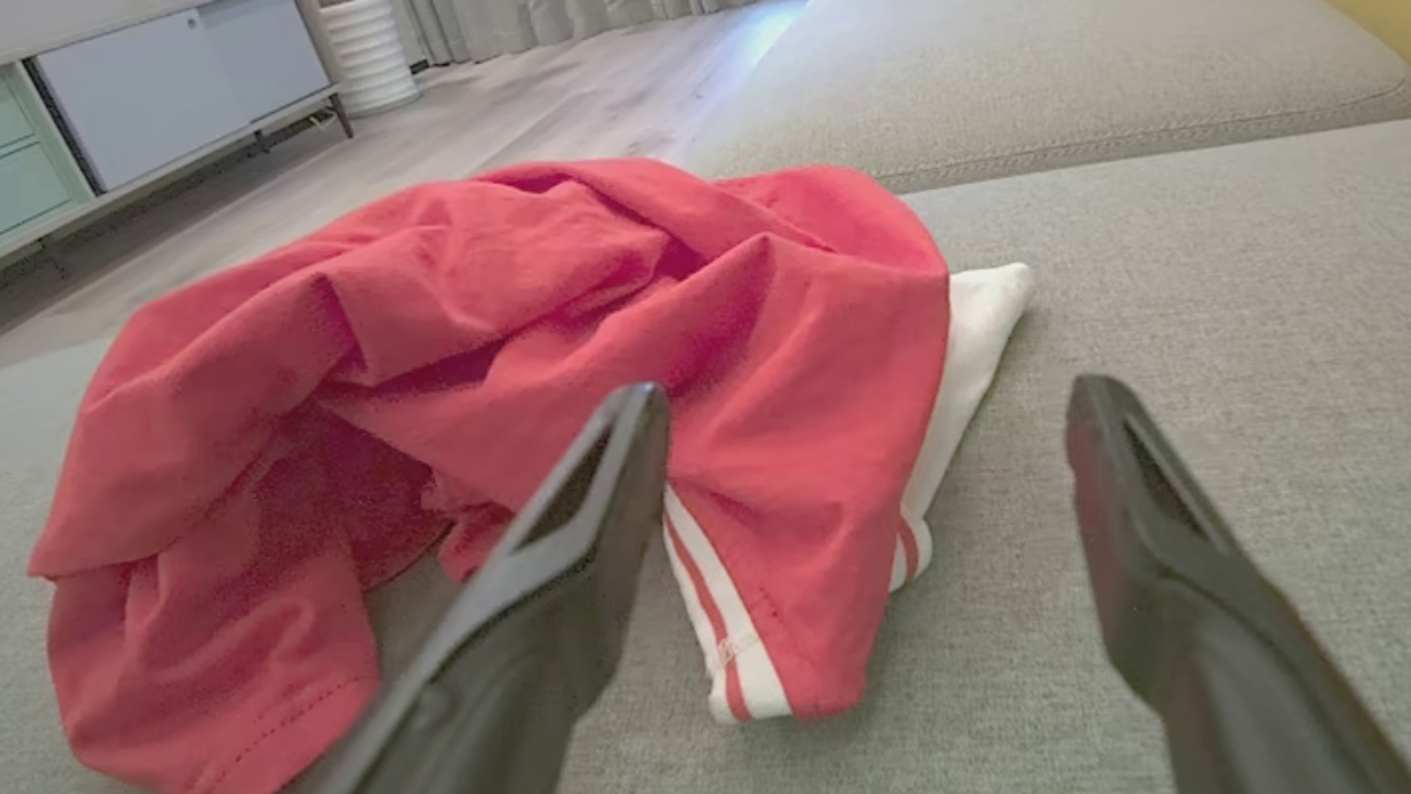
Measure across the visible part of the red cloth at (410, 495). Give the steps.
Physical span ≈ 21.9 cm
Endpoints: (46, 576), (938, 380)
Span in the image = √((938 − 46)² + (576 − 380)²) = 913 px
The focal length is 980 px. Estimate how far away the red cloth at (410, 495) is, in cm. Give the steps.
Depth = focal length × physical span / span in the image = 980 × 21.9 / 913 = 23.5 cm
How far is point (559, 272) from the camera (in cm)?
25.6
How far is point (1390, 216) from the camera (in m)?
0.357
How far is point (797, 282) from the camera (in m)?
0.237
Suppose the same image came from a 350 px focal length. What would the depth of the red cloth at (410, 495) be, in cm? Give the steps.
Depth = focal length × physical span / span in the image = 350 × 21.9 / 913 = 8.4 cm
